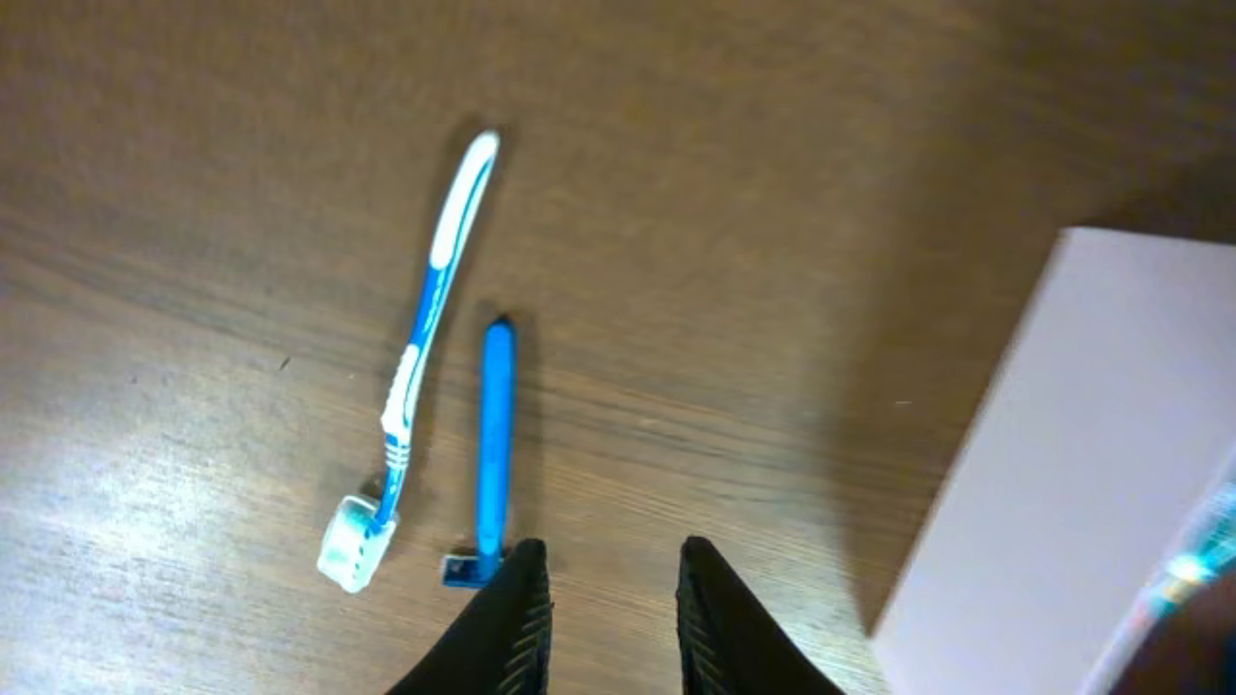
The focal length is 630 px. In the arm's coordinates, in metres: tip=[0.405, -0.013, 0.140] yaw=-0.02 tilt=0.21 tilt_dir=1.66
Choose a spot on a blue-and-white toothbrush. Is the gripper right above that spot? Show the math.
Blue-and-white toothbrush: at (367, 520)
Where the gripper would land: (626, 342)
Error right in the image ≈ -0.100 m
Error up in the image ≈ -0.071 m
Image right, in the arm's axes = (cos(yaw), sin(yaw)) = (cos(-0.02), sin(-0.02)) = (1.000, -0.020)
Image up, in the arm's axes = (-sin(yaw), cos(yaw)) = (0.020, 1.000)
Move = error right × image right + error up × image up = -0.100 × (1.000, -0.020) + (-0.071) × (0.020, 1.000) = (-0.101, -0.069) m
New position = tip + move = (0.405, -0.013) + (-0.101, -0.069) = (0.304, -0.082) m
Length of the move = √((-0.101)² + (-0.069)²) = 0.122 m
Lined up (within 0.02 m)? 0.122 ≥ 0.02, so no
